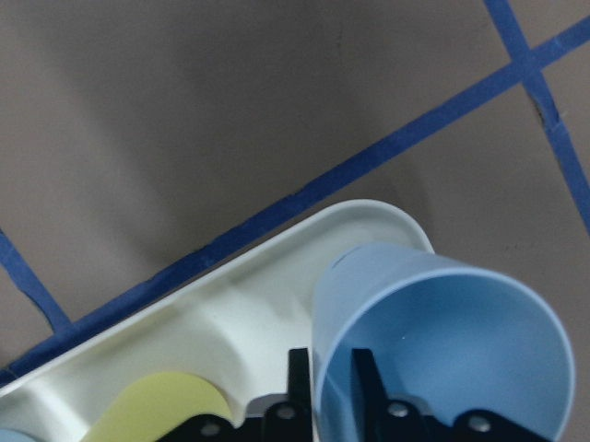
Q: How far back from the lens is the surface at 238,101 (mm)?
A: 184 mm
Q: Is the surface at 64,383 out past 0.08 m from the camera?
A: Yes
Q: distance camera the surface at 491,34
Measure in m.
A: 0.19 m
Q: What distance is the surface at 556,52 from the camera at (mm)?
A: 195 mm
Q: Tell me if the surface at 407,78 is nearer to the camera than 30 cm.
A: Yes
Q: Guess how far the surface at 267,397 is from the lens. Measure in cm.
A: 12 cm
